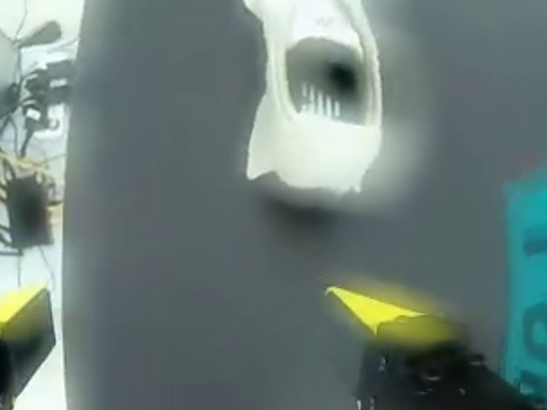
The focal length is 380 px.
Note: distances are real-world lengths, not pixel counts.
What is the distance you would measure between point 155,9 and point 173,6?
0.059 feet

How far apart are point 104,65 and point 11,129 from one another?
85.4cm

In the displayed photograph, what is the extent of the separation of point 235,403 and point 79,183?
225 mm

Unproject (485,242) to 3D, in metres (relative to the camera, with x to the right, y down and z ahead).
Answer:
(0.201, 0.040, 0.316)

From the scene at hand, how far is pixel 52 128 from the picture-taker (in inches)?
35.56

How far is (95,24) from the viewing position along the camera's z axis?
0.306 m

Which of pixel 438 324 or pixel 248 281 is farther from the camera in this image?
pixel 248 281

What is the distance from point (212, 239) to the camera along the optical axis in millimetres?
291

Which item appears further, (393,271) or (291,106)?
(393,271)

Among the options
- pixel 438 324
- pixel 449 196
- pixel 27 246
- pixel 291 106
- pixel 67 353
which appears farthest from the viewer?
pixel 27 246

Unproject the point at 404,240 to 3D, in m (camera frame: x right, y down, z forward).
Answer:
(0.112, 0.032, 0.307)

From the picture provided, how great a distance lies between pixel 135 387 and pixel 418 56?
39.1cm

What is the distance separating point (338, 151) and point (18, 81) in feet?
3.617

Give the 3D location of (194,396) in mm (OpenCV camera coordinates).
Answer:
(-55, 156, 273)

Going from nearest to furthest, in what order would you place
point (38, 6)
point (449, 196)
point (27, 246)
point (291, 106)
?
point (291, 106) → point (449, 196) → point (27, 246) → point (38, 6)

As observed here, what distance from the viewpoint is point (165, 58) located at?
1.007 ft

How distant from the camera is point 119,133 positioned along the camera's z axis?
0.965 feet

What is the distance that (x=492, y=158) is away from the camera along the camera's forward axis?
328mm

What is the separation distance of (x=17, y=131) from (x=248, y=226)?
0.964 m

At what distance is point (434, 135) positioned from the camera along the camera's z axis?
32.3cm

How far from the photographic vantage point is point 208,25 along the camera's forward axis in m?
0.315

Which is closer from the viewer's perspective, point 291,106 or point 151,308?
point 291,106

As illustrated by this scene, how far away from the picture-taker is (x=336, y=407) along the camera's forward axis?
28.3 centimetres
